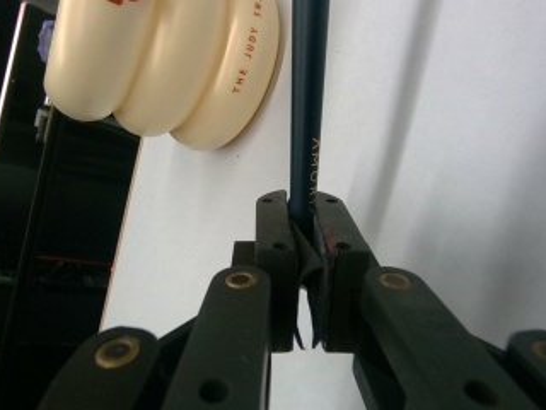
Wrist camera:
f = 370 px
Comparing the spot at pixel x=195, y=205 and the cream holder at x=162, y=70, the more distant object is the spot at pixel x=195, y=205.
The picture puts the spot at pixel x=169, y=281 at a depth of 26 cm.
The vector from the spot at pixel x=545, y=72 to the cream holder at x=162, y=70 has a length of 14 cm.
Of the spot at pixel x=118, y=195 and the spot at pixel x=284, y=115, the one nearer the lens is the spot at pixel x=284, y=115.
